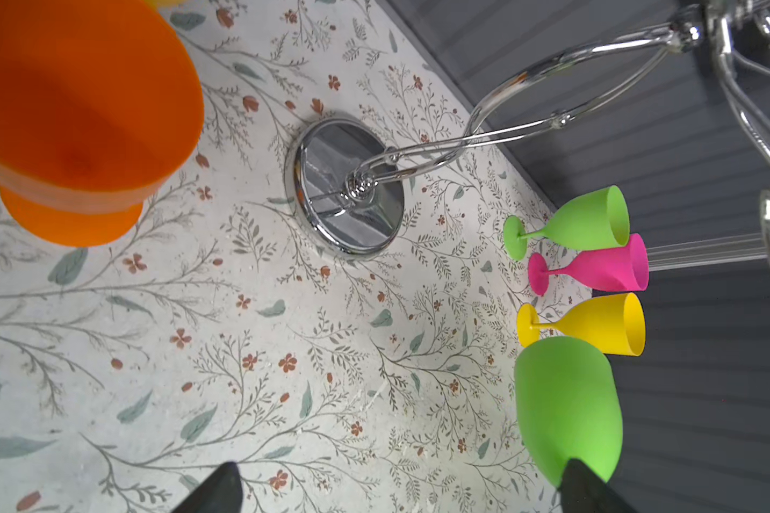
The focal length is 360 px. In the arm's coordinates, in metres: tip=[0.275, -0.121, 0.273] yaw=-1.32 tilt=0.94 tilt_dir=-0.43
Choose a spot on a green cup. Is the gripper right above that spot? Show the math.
Green cup: at (566, 397)
Where the gripper would land: (179, 403)
Offset right in the image ~ 0.217 m
Offset up in the image ~ 0.004 m
Image right, in the arm's axes = (cos(yaw), sin(yaw)) = (cos(-1.32), sin(-1.32)) = (0.248, -0.969)
Image up, in the arm's axes = (-sin(yaw), cos(yaw)) = (0.969, 0.248)
Move = offset right * image right + offset up * image up = 0.217 * (0.248, -0.969) + 0.004 * (0.969, 0.248) = (0.058, -0.209) m
Target = tip + move = (0.275, -0.121) + (0.058, -0.209) = (0.333, -0.330) m
Length of the move = sqrt(0.058**2 + (-0.209)**2) = 0.217 m
Lined up (within 0.02 m)? 0.217 >= 0.02, so no
